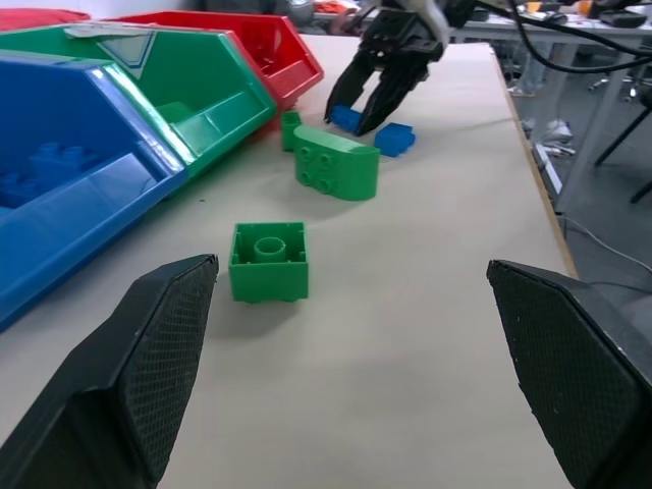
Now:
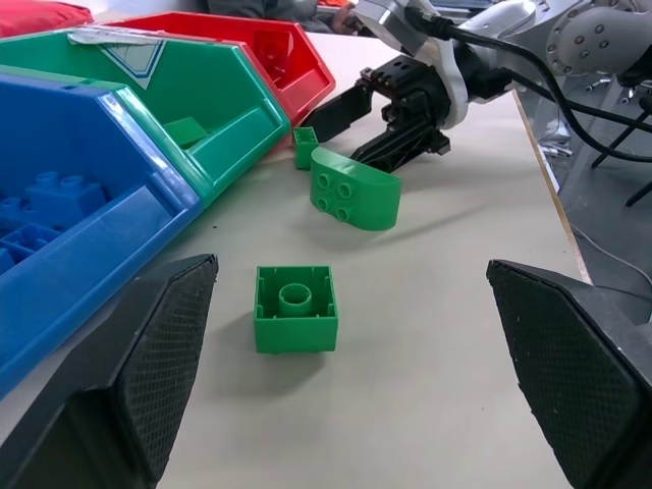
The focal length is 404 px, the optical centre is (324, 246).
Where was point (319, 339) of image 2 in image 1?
[291, 284]
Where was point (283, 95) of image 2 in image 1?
[270, 80]
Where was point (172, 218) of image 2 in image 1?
[157, 183]
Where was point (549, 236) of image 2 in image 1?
[525, 203]
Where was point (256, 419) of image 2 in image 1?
[231, 356]
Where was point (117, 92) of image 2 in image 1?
[105, 68]
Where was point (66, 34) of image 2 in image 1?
[63, 28]
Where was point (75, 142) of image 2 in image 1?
[67, 115]
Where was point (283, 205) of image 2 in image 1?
[269, 181]
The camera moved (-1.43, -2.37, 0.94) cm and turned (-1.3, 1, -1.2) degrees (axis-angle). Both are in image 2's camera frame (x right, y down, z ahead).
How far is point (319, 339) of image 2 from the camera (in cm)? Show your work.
Same point in image 1: (291, 284)
Lens distortion: small
With the camera's turn undone = (291, 284) rotated by (1.3, -1, 1.2) degrees = (283, 274)
Shift in y = 274 - 339 = -65 px
Pixels from centre = 274 - 246 = 28 px
Depth = (focal length · move down - pixels from centre · move ahead) / shift = (404 · (-2.37) - 28 · 0.94) / (-65) = (-957.48 - 26.32) / (-65) = -983.8 / (-65) = 15.1 cm
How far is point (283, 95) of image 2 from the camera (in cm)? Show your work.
Same point in image 1: (270, 80)
Lens distortion: small
With the camera's turn undone = (270, 80) rotated by (1.3, -1, 1.2) degrees = (266, 68)
Shift in y = 68 - 95 = -27 px
Pixels from centre = 68 - 246 = -178 px
Depth = (focal length · move down - pixels from centre · move ahead) / shift = (404 · (-2.37) - (-178) · 0.94) / (-27) = (-957.48 - (-167.32)) / (-27) = -790.16 / (-27) = 29.3 cm
